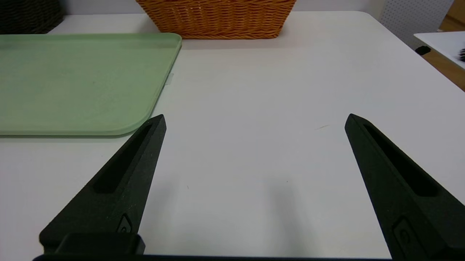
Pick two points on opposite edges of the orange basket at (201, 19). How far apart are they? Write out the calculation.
True size ≈ 23.5 cm
Opposite edges: (152, 19), (285, 19)
Size in pixels = 285 - 152 = 133 px
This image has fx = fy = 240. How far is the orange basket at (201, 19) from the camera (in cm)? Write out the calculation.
Depth = focal length × true size / size in pixels = 240 × 23.5 / 133 = 42.4 cm
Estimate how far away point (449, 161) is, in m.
0.223
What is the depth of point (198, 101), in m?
0.300
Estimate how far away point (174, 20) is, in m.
0.412
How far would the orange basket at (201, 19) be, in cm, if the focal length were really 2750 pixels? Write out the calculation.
Depth = focal length × true size / size in pixels = 2750 × 23.5 / 133 = 485.9 cm
